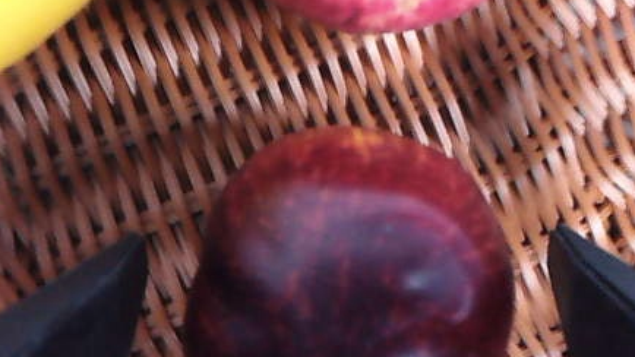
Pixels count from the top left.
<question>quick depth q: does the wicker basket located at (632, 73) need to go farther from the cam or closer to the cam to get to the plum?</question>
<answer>Closer</answer>
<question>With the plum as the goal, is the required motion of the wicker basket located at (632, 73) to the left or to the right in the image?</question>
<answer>Left</answer>
